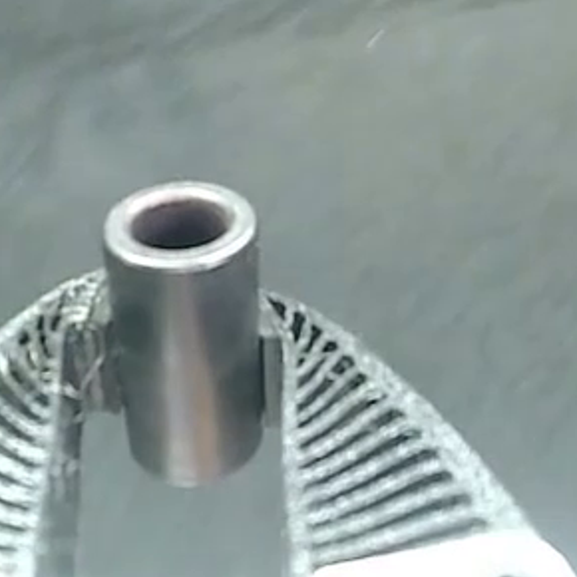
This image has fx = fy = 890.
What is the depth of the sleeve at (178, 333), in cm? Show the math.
Real size ≈ 1.9 cm
Endpoints: (111, 336), (258, 331)
Size in pixels = sqrt((258 - 111)^2 + (336 - 331)^2) = 147 px
Depth = focal length * real size / size in pixels = 890 * 1.9 / 147 = 11.5 cm
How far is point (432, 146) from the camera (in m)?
0.26
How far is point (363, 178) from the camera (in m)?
0.25
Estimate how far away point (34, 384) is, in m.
0.11
